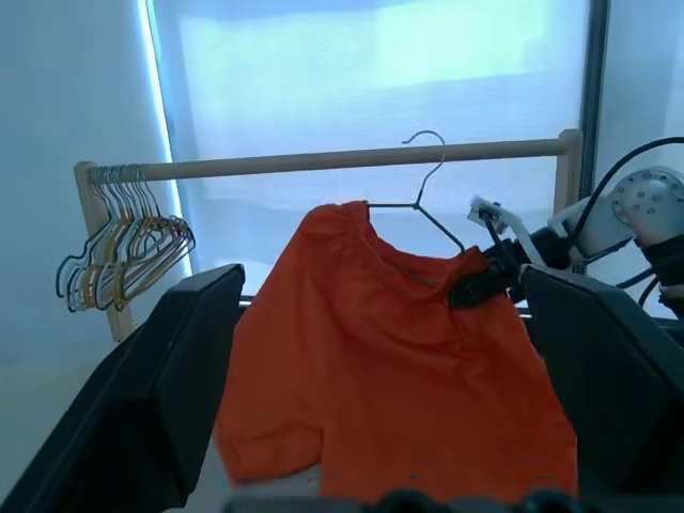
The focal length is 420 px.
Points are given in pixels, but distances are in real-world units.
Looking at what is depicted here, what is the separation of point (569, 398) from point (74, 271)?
2.264 feet

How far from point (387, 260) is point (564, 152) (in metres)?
0.330

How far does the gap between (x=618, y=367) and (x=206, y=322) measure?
2.89 inches

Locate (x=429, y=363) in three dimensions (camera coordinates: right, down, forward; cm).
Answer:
(9.6, 11.4, 44.9)

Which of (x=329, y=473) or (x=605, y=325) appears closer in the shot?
(x=605, y=325)

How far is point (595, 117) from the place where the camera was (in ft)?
4.043

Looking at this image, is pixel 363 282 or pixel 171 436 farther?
pixel 363 282

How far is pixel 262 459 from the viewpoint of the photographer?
42.3 centimetres

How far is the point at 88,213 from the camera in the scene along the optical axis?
0.690 meters

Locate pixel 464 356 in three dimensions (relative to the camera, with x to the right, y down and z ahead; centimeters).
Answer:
(13.4, 10.7, 45.0)

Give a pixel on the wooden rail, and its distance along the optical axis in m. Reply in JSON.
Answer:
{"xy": [321, 162], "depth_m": 0.676}

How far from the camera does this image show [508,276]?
1.371 feet

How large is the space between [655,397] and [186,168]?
0.697 metres

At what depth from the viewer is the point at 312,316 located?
1.524 feet

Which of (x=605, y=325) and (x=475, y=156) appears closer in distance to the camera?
(x=605, y=325)

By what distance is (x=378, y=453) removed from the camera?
416 millimetres

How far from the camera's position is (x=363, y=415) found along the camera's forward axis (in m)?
0.437

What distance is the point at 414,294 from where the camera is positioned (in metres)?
0.462

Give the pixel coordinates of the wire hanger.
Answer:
(421,187)
